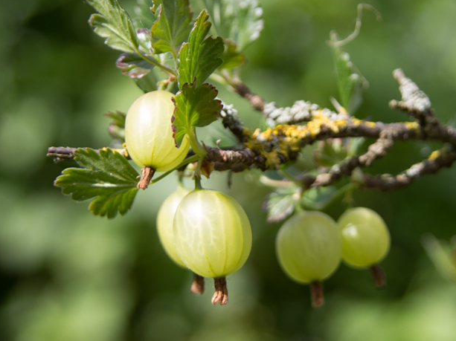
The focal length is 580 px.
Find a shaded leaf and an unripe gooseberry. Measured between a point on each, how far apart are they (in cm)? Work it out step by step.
Shaded leaf: at (100, 181), depth ≈ 12.0 cm
Unripe gooseberry: at (212, 237), depth ≈ 11.4 cm
Offset across the image ≈ 2.6 cm
Depth offset = 12.0 - 11.4 = 0.6 cm
Total distance = √(offset across the image² + depth offset²) = √(2.6² + 0.6²) = 2.7 cm
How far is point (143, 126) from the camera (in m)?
0.112
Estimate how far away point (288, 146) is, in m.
0.133
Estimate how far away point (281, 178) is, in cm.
15.6
